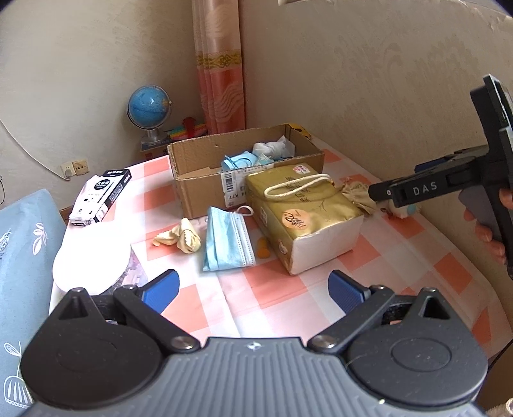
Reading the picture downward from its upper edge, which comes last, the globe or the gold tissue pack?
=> the gold tissue pack
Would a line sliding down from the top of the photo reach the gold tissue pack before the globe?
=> no
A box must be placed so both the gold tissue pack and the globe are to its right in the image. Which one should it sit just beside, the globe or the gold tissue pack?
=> the globe
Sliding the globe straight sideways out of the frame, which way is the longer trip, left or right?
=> right
